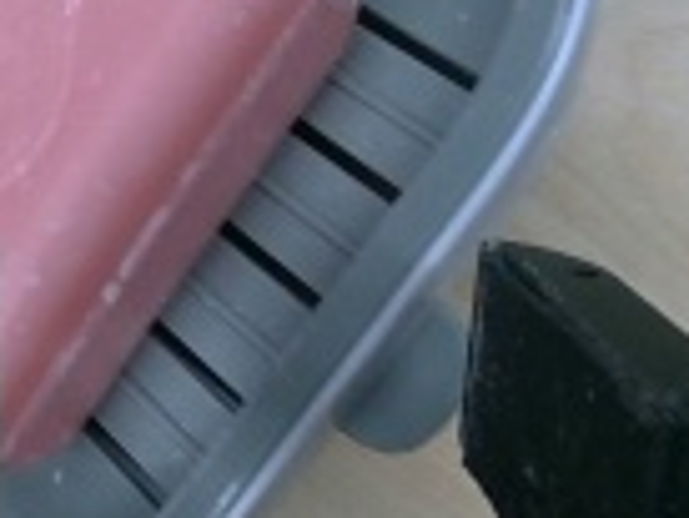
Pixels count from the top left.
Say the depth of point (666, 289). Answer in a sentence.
Seen from the camera, point (666, 289) lies at a depth of 19.6cm.
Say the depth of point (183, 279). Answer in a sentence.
Seen from the camera, point (183, 279) lies at a depth of 15.9cm.
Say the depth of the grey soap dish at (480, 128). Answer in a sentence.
Seen from the camera, the grey soap dish at (480, 128) lies at a depth of 14.1cm.
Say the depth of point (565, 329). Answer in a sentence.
Seen from the camera, point (565, 329) lies at a depth of 9.2cm.
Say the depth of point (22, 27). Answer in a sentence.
Seen from the camera, point (22, 27) lies at a depth of 14.0cm.
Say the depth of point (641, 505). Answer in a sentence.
Seen from the camera, point (641, 505) lies at a depth of 8.1cm.
